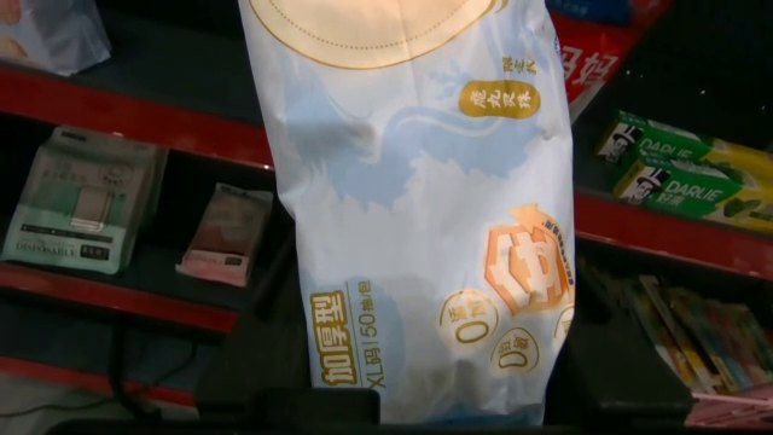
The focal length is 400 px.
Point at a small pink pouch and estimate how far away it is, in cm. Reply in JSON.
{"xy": [219, 257], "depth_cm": 73.1}
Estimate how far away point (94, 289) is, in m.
0.717
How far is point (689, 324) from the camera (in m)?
0.761
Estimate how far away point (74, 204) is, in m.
0.691
